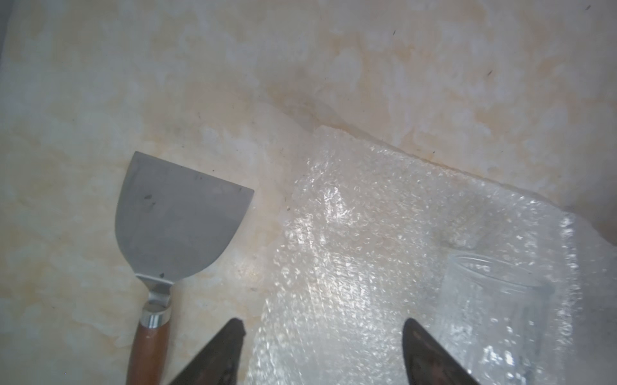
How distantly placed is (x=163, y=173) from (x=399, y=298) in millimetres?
225

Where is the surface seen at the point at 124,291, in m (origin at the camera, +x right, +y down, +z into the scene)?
(-0.154, 0.073, 0.177)

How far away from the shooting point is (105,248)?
0.554 ft

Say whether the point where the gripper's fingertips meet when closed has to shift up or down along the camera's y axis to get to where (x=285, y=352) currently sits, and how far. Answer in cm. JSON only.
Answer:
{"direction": "down", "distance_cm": 8.5}

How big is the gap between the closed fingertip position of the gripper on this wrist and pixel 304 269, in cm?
9.3

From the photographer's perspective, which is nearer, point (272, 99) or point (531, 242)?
point (272, 99)

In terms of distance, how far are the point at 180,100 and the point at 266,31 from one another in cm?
7.9

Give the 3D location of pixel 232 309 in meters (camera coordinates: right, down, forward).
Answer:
(-0.069, 0.092, 0.188)

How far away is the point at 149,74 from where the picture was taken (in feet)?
0.51

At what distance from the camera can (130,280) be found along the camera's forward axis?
17.6 centimetres

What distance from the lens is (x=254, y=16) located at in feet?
0.51

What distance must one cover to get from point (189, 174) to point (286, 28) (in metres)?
0.12

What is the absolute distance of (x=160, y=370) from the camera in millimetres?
180

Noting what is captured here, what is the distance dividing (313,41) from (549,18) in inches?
7.58

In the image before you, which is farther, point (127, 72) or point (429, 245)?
point (429, 245)

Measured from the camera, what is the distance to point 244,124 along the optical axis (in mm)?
165

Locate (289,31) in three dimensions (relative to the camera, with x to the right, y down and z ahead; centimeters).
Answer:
(-1.6, -11.3, 15.8)

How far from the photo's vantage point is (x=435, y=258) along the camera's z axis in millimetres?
198

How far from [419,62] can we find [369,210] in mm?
117

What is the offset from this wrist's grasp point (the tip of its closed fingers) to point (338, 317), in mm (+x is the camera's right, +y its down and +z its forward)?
(25, 53, 103)

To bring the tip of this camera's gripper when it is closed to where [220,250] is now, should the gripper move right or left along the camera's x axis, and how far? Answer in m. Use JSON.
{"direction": "left", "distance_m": 0.071}

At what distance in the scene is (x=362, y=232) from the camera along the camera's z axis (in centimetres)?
18.6

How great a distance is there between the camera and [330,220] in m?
0.18

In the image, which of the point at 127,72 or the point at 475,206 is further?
the point at 475,206

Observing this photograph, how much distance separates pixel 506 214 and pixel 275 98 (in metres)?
0.23
